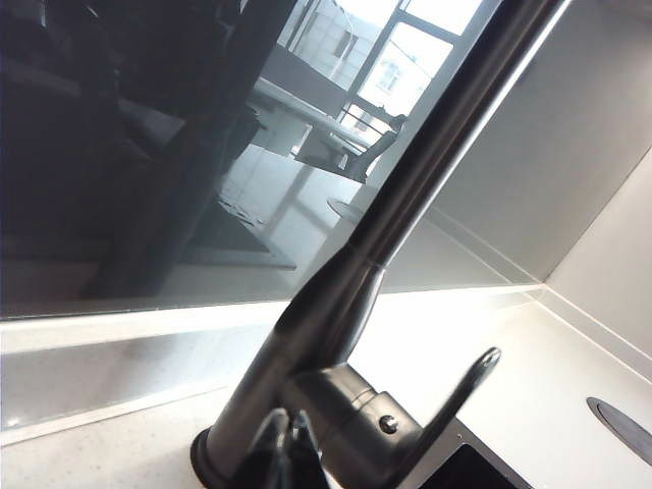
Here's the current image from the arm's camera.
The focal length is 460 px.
Q1. How much farther from the camera is the spot at pixel (627, 157) than the spot at pixel (365, 400), in mm? Just the number.
A1. 781

Q2. What's the camera's distance to the spot at pixel (453, 277), in mm? Just the number.
A2. 653

Q3. Out of the spot at pixel (64, 61) and the spot at pixel (93, 449), which is closer in?
A3. spot at pixel (64, 61)

Q4. How far is the spot at pixel (141, 221) from where the picture was taken, in mm? Just the number.
A4. 226

Q5. is the spot at pixel (380, 217) closer than 100mm to the camera
A5. no

